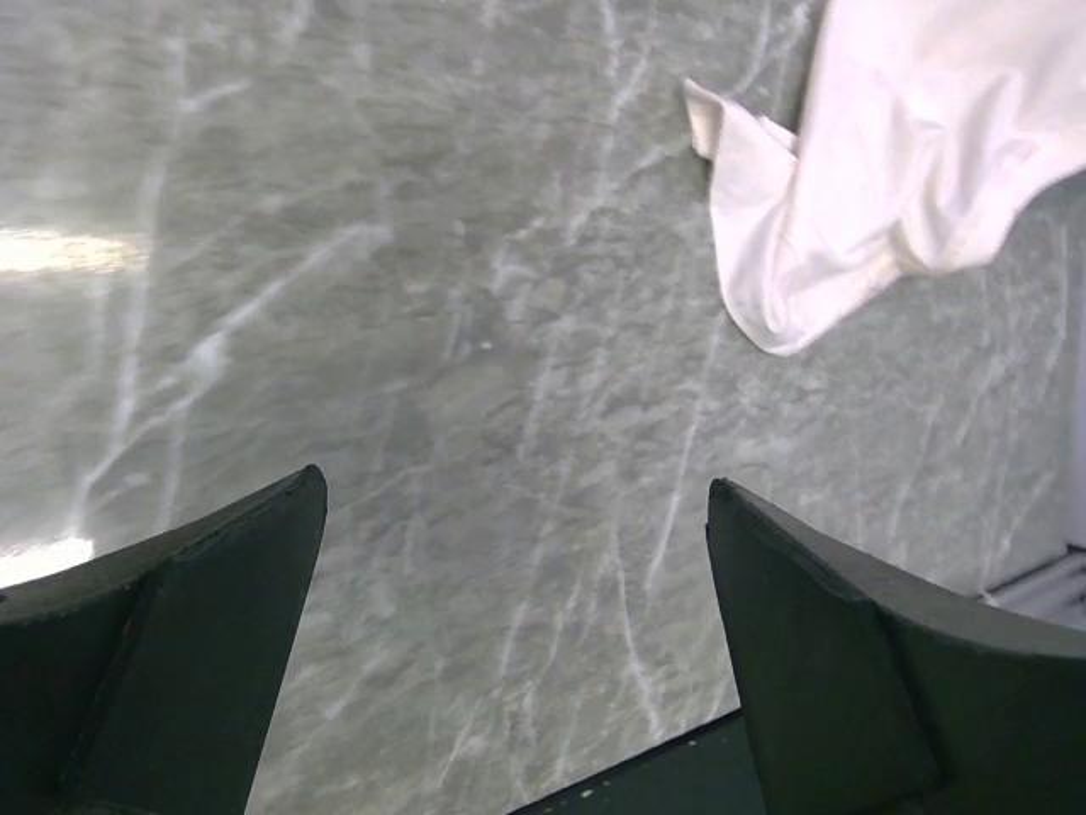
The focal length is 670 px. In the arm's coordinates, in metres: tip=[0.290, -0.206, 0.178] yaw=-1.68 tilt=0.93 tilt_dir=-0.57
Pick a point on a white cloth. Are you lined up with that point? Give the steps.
White cloth: pixel (944, 109)
Spot straight below the gripper: (337, 424)
Offset right in the image: about 0.373 m
Offset up in the image: about 0.192 m
Image right, in the arm's axes = (cos(yaw), sin(yaw)) = (cos(-1.68), sin(-1.68)) = (-0.109, -0.994)
Image up, in the arm's axes = (-sin(yaw), cos(yaw)) = (0.994, -0.109)
Move = offset right * image right + offset up * image up = 0.373 * (-0.109, -0.994) + 0.192 * (0.994, -0.109) = (0.150, -0.392) m
New position = tip + move = (0.290, -0.206) + (0.150, -0.392) = (0.440, -0.598) m
Length of the move = sqrt(0.150^2 + (-0.392)^2) = 0.420 m
Lined up (within 0.02 m)? 0.420 >= 0.02, so no
